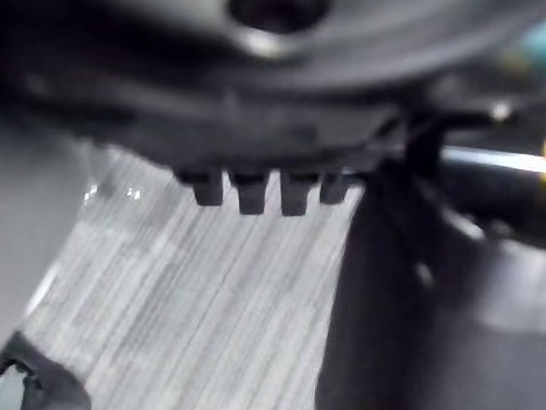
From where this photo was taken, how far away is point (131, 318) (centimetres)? 54.8
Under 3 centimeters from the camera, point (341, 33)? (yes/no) No
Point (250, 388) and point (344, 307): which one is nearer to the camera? point (344, 307)
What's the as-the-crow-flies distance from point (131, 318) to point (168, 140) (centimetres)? 56.4
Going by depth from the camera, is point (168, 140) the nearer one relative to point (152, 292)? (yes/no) Yes
